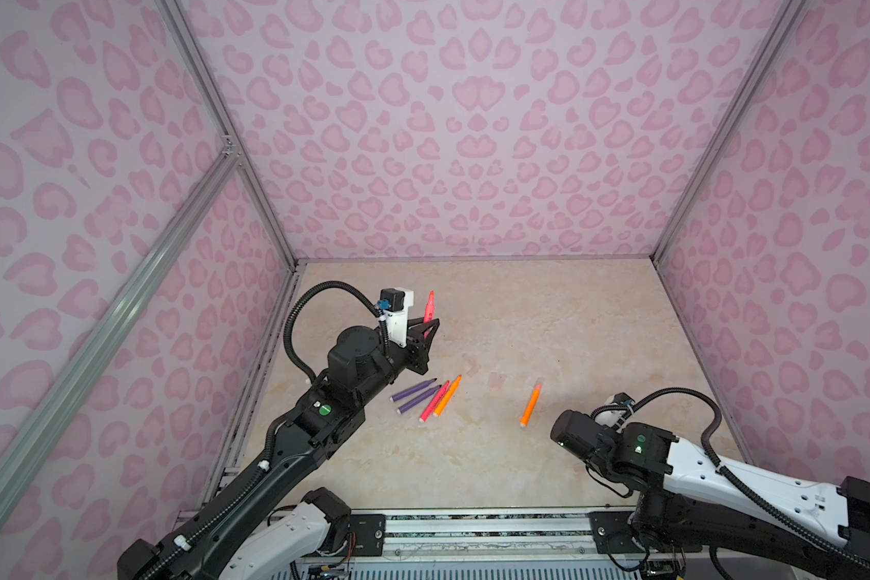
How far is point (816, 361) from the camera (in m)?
0.741
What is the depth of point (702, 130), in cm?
94.4
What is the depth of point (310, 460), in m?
0.489
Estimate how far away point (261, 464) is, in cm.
45.5
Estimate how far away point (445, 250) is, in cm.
124.6
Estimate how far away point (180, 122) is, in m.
0.788
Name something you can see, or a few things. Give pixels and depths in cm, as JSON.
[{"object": "aluminium base rail", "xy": [554, 525], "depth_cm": 75.9}]
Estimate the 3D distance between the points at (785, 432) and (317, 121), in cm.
125.4
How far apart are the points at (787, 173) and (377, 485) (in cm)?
107.6
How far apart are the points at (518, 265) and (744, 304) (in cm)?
58.6
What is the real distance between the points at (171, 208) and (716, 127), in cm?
124.5
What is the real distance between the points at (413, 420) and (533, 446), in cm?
28.2
